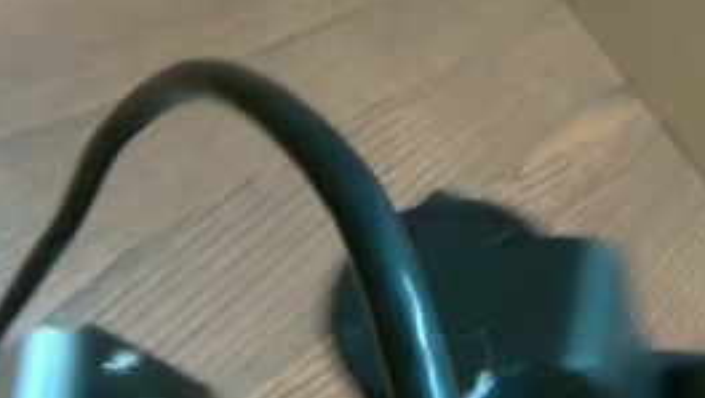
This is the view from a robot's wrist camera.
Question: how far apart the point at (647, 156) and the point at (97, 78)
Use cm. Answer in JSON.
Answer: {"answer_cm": 58.4}

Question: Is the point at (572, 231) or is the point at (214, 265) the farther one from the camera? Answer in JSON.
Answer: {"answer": "point at (572, 231)"}

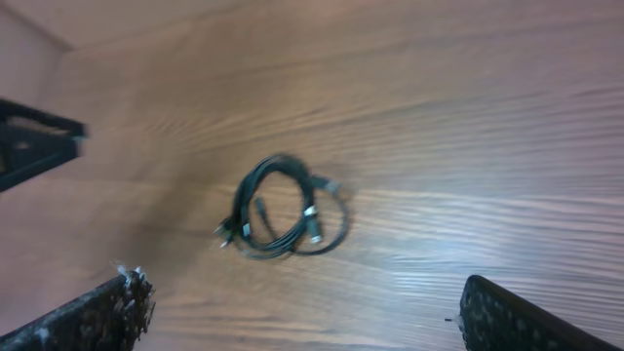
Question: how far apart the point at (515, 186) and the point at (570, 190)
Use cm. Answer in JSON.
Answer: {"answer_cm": 4.7}

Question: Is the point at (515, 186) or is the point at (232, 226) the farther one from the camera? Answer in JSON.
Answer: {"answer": "point at (232, 226)"}

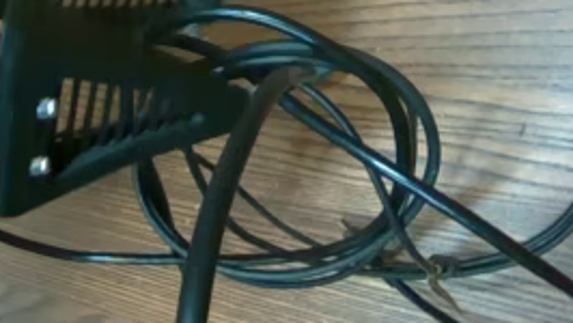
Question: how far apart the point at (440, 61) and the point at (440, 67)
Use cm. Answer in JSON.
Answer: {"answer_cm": 0.3}

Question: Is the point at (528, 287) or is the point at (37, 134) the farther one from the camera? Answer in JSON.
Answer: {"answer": "point at (528, 287)"}

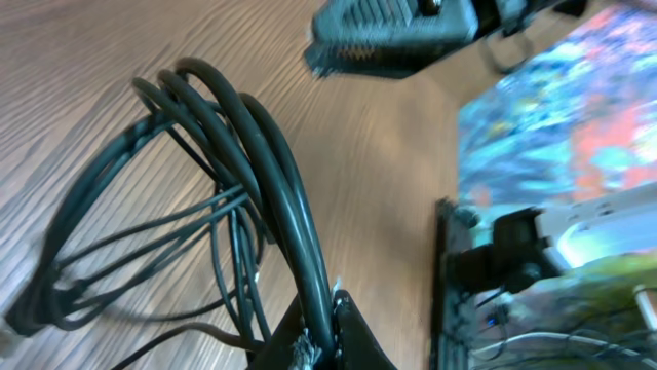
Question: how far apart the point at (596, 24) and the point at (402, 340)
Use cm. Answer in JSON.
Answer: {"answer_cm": 79.2}

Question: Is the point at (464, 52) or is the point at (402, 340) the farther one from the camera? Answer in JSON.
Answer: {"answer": "point at (464, 52)"}

